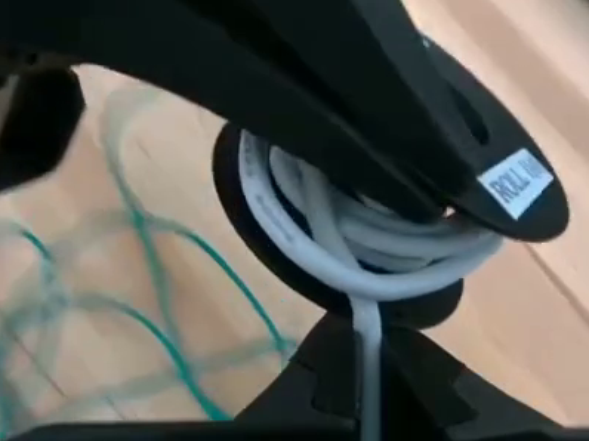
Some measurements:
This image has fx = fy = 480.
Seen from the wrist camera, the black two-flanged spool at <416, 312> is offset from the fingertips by 0.4 inches to the right.
